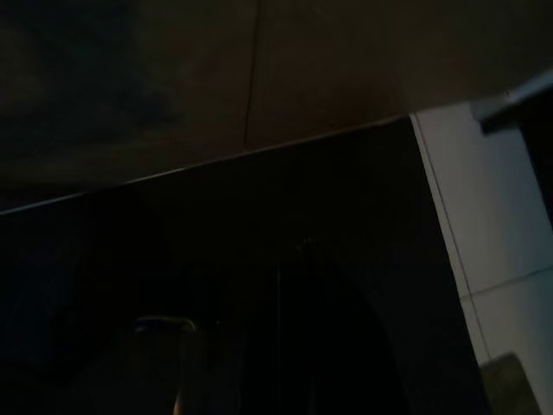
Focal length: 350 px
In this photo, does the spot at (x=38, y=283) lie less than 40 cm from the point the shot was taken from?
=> No.
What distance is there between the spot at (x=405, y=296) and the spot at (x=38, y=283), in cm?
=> ~65.5 cm.
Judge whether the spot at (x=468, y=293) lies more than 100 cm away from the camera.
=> No.
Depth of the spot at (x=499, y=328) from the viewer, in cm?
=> ~73.8 cm.
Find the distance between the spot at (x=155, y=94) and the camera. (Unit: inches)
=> ~11.4 in.
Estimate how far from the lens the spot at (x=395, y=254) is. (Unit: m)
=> ~0.671 m.
